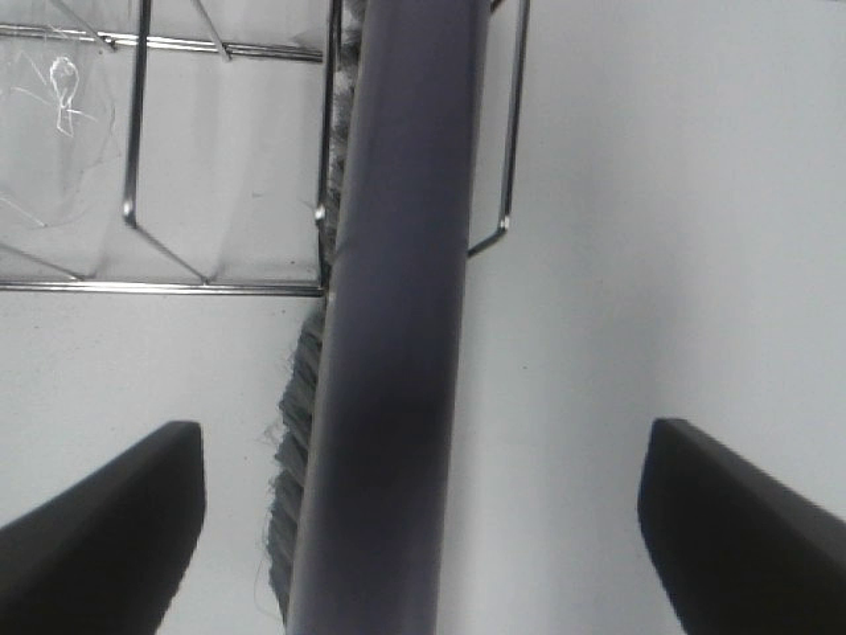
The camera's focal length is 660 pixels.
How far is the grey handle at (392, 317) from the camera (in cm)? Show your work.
Actual size ≈ 3.0 cm
Edges: (328, 312), (459, 323)
Size in the image = √((459 − 328)² + (323 − 312)²) = 131 px
Distance from the camera = focal length × actual size / size in the image = 660 × 3.0 / 131 = 15.1 cm
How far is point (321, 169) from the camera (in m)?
0.239
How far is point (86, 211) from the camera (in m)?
0.230
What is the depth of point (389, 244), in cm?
14.7
